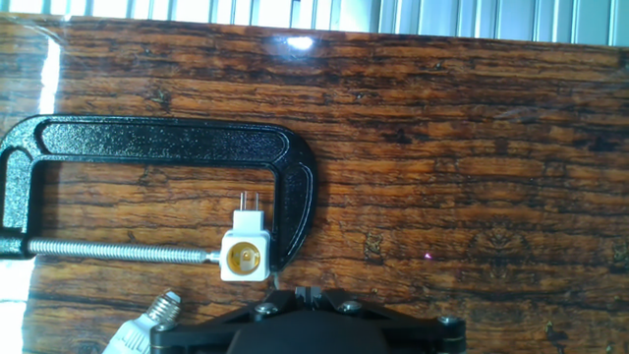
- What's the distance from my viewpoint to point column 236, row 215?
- Somewhere near 16.3 in.
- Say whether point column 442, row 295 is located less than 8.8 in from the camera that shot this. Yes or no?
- no
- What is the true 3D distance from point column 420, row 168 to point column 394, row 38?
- My estimate is 5.2 in.
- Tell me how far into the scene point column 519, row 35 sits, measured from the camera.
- About 17.6 in.
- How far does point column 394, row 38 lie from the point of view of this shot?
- That's 17.4 in.
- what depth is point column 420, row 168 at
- 17.3 in from the camera.
